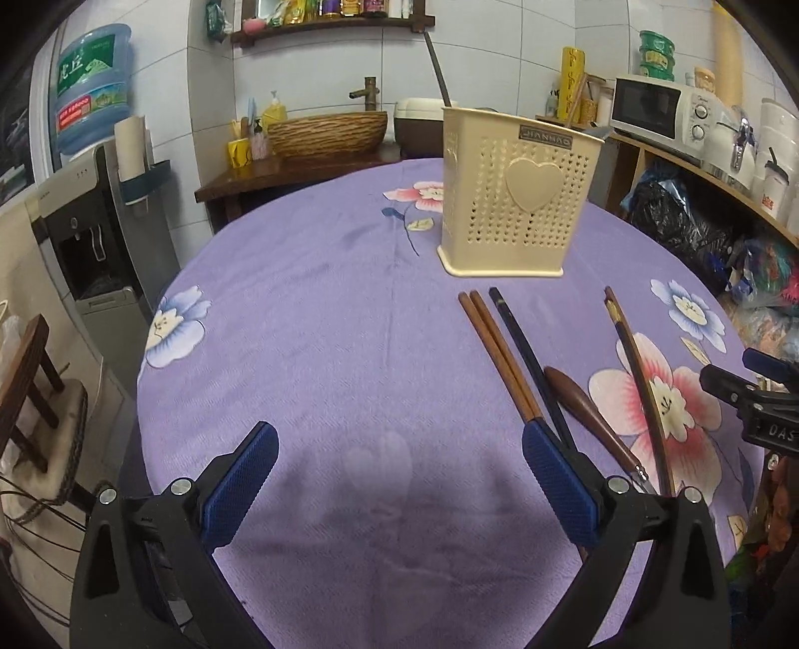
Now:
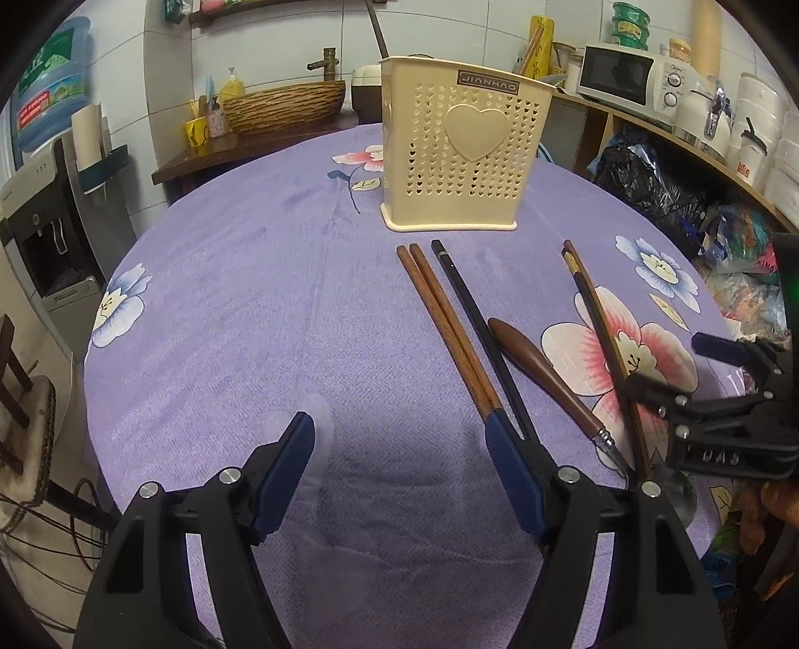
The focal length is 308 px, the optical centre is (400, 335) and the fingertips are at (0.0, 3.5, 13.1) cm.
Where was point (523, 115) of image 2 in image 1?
[574, 169]
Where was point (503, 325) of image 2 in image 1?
[556, 373]
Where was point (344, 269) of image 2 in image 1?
[411, 313]
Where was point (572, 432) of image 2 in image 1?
[613, 468]
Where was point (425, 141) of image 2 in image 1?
[487, 192]
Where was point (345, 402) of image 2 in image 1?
[421, 441]
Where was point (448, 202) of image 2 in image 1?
[503, 250]
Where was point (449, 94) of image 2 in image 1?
[510, 148]
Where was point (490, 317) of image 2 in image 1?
[545, 366]
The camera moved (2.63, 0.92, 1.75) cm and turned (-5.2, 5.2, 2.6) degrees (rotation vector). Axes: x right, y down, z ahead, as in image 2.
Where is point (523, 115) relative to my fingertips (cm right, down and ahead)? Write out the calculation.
In image 1: (574, 169)
Lens distortion: too large to triangulate
Depth by eye ~ 18.8 cm
Right of the camera ~ 10.0 cm
Down from the camera ~ -17.9 cm
Offset = (right, down, depth) - fingertips = (10.0, -17.9, 18.8) - (0.0, 3.5, 13.1) = (10.0, -21.4, 5.7) cm
Would closing now pinch that exact spot? no
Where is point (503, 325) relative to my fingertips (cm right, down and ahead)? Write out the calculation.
In image 1: (556, 373)
Lens distortion: too large to triangulate
Depth by eye ~ 17.5 cm
Right of the camera ~ 6.1 cm
Down from the camera ~ -0.6 cm
Offset = (right, down, depth) - fingertips = (6.1, -0.6, 17.5) - (0.0, 3.5, 13.1) = (6.1, -4.1, 4.4) cm
Would closing now pinch that exact spot? no
